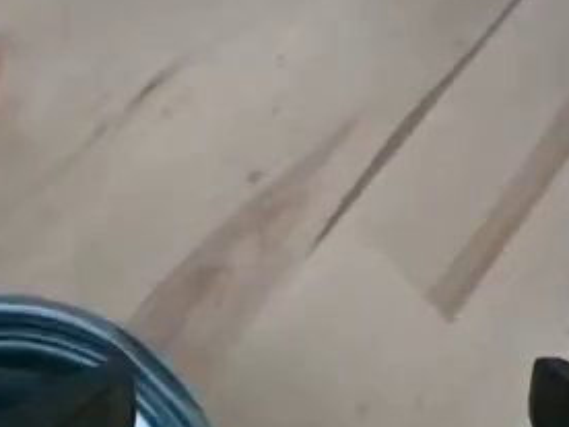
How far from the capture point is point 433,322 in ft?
0.59

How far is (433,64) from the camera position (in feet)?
0.63

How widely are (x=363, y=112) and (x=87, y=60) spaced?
7.1 cm

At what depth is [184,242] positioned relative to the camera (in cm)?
15.7

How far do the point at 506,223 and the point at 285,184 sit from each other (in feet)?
0.23

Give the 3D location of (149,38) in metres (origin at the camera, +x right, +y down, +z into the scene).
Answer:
(-0.032, -0.041, 0.161)

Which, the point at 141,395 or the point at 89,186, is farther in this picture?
the point at 89,186

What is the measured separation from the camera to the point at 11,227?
0.14m

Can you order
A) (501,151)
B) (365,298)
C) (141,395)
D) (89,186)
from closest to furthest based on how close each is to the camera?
(141,395) < (89,186) < (365,298) < (501,151)

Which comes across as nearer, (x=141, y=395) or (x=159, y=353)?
(x=141, y=395)

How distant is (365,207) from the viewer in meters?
0.18

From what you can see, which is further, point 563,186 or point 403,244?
point 563,186

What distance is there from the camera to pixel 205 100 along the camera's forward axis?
6.46 inches

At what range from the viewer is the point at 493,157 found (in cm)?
19.4

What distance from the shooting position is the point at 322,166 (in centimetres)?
17.3

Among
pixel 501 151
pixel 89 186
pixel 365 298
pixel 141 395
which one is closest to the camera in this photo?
pixel 141 395

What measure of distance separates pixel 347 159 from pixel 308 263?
0.03 metres

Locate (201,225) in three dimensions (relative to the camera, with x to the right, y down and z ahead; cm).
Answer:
(-2.0, 0.3, 15.9)

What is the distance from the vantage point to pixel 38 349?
118 mm

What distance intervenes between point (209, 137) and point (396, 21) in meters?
0.07

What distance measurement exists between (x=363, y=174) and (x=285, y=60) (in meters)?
0.04

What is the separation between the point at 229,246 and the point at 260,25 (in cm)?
5.7

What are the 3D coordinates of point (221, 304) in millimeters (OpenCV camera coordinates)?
(-15, 22, 158)
